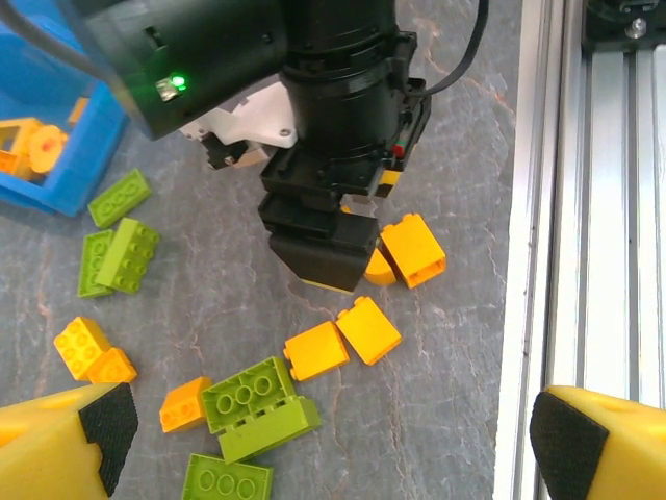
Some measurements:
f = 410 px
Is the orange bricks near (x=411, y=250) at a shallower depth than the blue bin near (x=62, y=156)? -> Yes.
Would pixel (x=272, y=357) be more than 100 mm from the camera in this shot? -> Yes.
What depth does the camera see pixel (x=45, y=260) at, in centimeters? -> 42.9 cm.
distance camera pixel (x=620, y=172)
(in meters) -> 0.298 m.
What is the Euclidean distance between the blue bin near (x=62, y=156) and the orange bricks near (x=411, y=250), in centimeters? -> 34.5 cm.
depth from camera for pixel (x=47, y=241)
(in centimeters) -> 43.8 cm.
